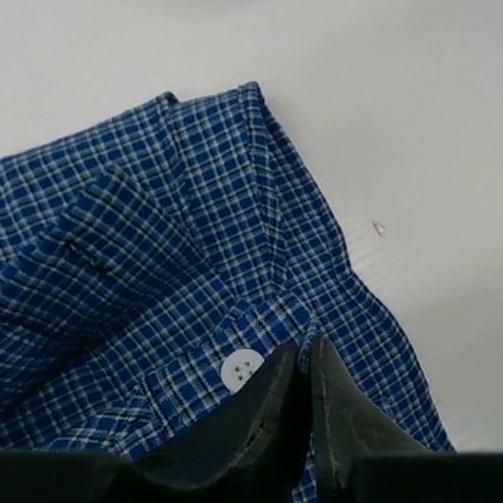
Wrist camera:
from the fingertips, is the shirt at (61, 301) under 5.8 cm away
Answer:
no
